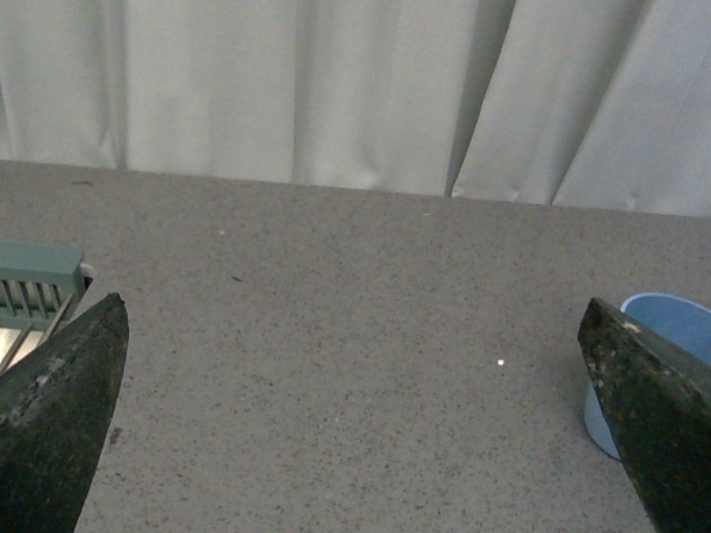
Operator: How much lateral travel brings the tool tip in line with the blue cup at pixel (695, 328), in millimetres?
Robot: Approximately 261mm to the right.
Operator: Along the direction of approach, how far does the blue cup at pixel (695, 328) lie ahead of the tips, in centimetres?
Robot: 20.1cm in the pointing direction.
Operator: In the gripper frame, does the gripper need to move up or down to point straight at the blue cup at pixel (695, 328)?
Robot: Shift down.
